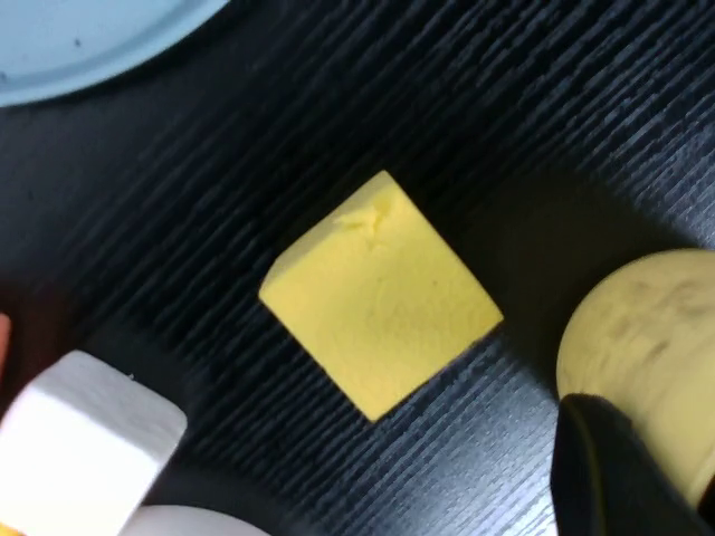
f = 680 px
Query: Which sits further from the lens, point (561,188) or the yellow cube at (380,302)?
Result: point (561,188)
